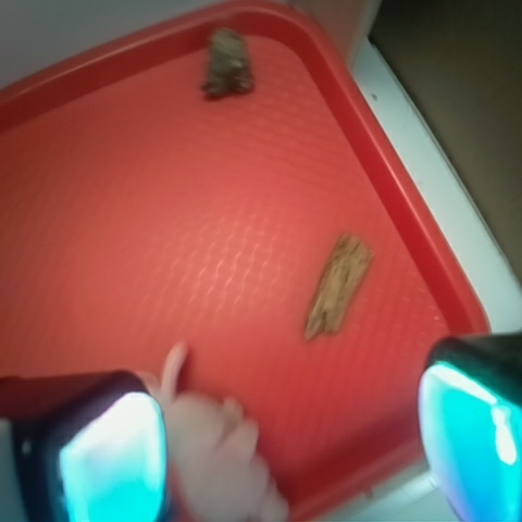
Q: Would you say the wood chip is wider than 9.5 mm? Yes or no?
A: Yes
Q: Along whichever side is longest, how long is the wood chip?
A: 68 mm
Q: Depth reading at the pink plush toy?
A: 179 mm
